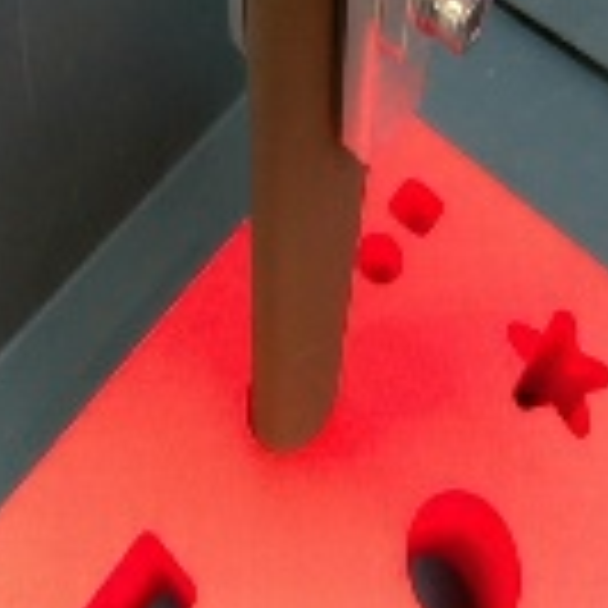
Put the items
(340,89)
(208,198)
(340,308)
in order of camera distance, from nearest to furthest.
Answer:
1. (340,89)
2. (340,308)
3. (208,198)

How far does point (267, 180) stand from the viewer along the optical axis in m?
0.144

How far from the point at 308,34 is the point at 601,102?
312 millimetres

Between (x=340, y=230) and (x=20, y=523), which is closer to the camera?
(x=340, y=230)

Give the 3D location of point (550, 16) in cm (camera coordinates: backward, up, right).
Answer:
(-39.2, 12.1, 13.8)

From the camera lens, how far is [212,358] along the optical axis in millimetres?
250

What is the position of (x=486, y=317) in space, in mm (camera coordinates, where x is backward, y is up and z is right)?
(-263, -3, 66)

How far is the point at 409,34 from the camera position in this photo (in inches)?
4.51

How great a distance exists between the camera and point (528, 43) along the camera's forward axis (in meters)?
0.397

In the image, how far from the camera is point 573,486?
0.784 feet

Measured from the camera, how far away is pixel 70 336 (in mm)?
305

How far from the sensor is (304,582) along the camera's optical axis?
0.221m

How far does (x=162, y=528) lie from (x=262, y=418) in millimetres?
41

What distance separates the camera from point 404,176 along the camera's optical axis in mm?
288

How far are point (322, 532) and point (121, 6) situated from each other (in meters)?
0.181

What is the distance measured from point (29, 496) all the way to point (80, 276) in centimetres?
10.6

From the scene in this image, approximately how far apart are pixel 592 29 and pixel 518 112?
5.7cm

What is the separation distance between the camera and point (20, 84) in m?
0.269

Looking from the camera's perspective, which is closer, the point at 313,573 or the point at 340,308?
the point at 340,308

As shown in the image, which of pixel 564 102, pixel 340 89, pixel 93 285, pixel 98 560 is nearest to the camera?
pixel 340 89

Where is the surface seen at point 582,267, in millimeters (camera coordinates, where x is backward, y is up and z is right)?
(-274, 11, 106)

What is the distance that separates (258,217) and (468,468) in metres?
0.119

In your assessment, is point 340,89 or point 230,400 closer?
point 340,89
